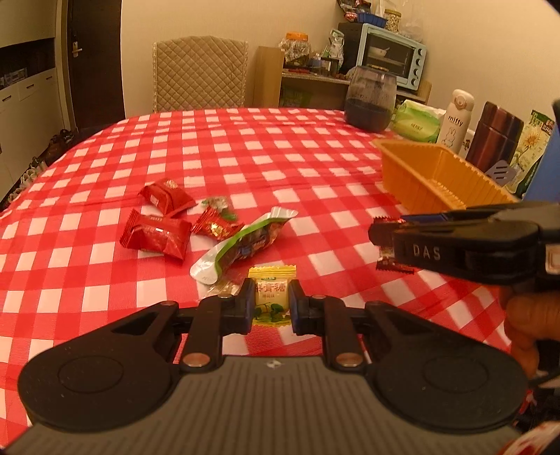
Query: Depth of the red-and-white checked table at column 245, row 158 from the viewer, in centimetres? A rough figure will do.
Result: 40 centimetres
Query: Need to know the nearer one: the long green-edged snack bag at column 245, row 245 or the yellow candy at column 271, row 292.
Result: The yellow candy
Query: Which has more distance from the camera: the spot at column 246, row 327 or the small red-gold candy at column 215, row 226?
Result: The small red-gold candy at column 215, row 226
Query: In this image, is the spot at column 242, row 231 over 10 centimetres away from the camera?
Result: Yes
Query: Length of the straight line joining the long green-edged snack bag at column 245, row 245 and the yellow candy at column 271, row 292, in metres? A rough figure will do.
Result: 0.09 metres
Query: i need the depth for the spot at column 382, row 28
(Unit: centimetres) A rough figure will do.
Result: 95 centimetres
